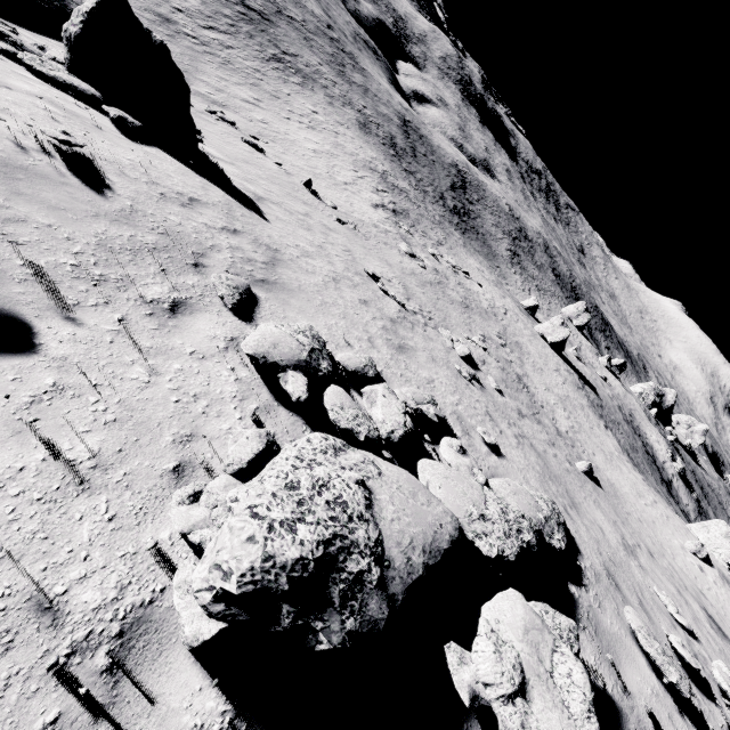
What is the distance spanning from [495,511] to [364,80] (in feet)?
245

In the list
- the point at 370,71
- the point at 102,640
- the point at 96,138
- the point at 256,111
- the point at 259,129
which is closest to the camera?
the point at 102,640

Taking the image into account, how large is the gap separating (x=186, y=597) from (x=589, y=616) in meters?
5.97

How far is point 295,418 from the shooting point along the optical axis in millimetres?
5148

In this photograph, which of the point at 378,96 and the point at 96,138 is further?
the point at 378,96

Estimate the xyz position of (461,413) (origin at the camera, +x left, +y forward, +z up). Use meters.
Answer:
(-2.33, 8.81, -1.17)

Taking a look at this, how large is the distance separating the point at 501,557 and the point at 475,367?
33.9 feet

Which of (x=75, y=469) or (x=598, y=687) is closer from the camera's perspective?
(x=75, y=469)

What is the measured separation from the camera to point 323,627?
2.86 metres

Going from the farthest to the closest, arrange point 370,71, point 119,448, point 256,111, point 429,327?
1. point 370,71
2. point 256,111
3. point 429,327
4. point 119,448

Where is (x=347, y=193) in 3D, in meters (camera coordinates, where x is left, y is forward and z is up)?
(1.29, 26.66, 12.54)

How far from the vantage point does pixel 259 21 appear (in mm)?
43531

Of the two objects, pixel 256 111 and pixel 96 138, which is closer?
pixel 96 138

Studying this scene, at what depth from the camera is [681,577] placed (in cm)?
1142

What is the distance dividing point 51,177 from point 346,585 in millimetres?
7200

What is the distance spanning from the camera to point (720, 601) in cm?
1208

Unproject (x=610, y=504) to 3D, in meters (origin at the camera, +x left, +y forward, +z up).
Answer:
(-8.36, 12.41, -4.75)

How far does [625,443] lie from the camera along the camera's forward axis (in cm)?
2894

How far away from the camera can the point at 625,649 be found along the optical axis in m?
5.49

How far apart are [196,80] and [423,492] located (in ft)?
106

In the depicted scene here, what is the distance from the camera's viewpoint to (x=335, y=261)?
12.5 m

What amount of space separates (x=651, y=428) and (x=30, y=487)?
68.2 metres

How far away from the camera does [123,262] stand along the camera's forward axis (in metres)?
5.55
